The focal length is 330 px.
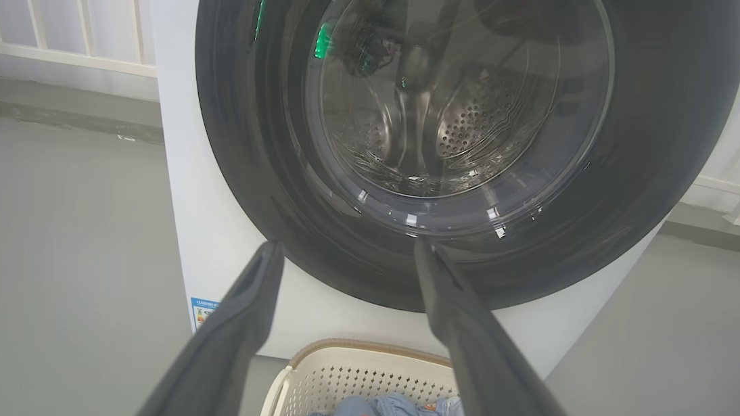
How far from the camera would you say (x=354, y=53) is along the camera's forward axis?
0.337 meters

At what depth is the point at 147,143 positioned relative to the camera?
1.252 meters

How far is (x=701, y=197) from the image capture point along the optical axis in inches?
57.17

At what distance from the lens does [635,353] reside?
29.51 inches

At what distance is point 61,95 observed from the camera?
1.264 m

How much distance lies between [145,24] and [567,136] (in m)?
1.346

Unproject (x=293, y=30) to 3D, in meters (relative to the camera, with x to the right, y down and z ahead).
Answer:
(-0.069, -0.163, 0.301)

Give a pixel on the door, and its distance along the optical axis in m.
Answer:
[251,154], 0.342 m

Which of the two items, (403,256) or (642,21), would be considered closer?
(642,21)

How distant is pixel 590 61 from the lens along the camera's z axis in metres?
0.313

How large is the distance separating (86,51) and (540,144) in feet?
5.118

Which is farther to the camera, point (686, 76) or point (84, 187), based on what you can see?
point (84, 187)

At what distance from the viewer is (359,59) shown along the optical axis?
34.2 cm

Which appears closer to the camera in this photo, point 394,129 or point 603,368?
point 394,129

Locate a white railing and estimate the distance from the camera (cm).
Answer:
(39, 50), 115.7 cm

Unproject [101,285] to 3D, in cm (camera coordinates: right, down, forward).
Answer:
(-54.5, 15.8, 64.1)

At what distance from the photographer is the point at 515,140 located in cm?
38.8

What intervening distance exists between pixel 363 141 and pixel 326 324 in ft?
0.934

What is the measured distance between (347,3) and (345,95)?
87 mm
